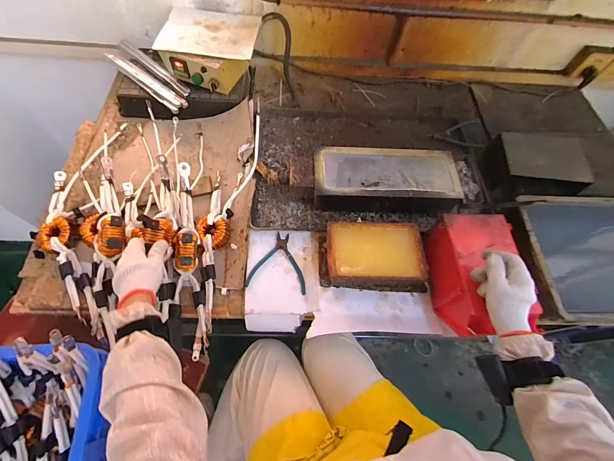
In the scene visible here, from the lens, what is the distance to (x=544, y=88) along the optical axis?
1074mm

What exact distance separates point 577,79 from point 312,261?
1191mm

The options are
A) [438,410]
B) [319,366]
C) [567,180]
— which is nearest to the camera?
[319,366]

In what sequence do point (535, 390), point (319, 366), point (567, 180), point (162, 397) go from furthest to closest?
point (567, 180) → point (319, 366) → point (535, 390) → point (162, 397)

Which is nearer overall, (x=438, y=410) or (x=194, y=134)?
(x=194, y=134)

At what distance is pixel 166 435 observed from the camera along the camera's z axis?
0.979ft

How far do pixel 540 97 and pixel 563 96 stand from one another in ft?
0.28

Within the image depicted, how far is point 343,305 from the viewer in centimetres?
61.9

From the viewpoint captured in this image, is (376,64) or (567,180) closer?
(567,180)

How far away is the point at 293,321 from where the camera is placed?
614mm

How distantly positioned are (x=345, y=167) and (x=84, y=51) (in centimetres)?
103.6

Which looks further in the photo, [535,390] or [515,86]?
[515,86]

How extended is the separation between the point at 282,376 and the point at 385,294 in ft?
0.92

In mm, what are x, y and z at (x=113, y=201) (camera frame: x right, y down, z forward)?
(-423, -63, 639)

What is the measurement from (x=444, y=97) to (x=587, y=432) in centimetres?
96.3

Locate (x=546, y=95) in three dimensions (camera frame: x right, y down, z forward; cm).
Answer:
(86.9, -48.9, 106.4)

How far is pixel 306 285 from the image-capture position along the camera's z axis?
63.7 cm

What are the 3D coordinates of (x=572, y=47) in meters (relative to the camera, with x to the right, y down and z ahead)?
(0.914, -0.630, 1.007)

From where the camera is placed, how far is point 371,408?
1.829ft

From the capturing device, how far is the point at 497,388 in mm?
449

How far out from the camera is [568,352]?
5.034 feet

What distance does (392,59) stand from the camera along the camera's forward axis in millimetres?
984

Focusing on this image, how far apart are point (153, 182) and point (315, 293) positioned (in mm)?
445
